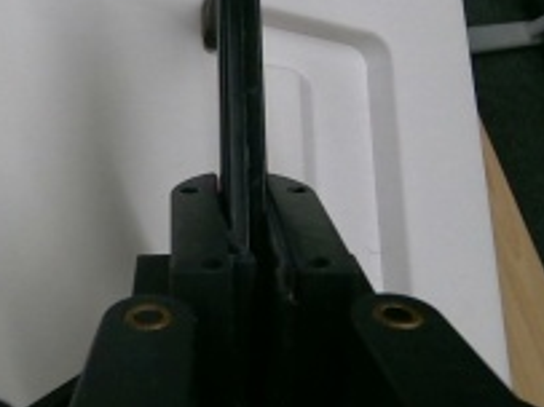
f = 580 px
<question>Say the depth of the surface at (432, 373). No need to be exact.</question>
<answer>Looks like 7 cm.</answer>
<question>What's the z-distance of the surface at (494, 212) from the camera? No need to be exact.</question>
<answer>Approximately 44 cm.</answer>
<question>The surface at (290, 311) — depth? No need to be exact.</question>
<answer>It's about 8 cm away.</answer>
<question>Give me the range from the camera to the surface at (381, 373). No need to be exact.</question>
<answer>Roughly 7 cm from the viewpoint.</answer>
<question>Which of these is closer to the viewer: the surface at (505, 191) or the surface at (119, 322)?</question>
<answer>The surface at (119, 322), I think.</answer>
